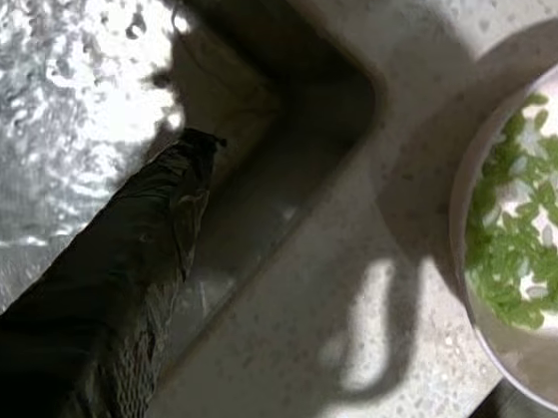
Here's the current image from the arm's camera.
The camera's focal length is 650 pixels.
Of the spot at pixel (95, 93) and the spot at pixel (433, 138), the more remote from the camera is the spot at pixel (95, 93).
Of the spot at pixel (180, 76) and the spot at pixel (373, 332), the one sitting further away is the spot at pixel (180, 76).
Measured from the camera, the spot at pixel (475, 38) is 223 mm away.
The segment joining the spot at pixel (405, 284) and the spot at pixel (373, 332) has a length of 21 mm.
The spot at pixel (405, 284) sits 236 mm from the camera.
